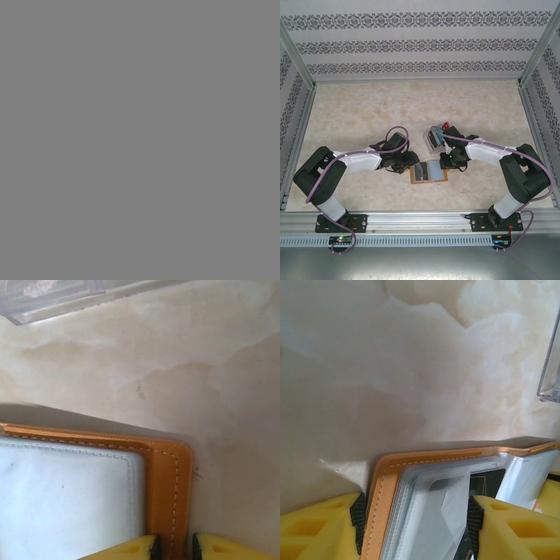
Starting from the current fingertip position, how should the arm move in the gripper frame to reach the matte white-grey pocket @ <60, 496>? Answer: left by 3.9 centimeters, up by 1.5 centimeters, forward by 0.8 centimeters
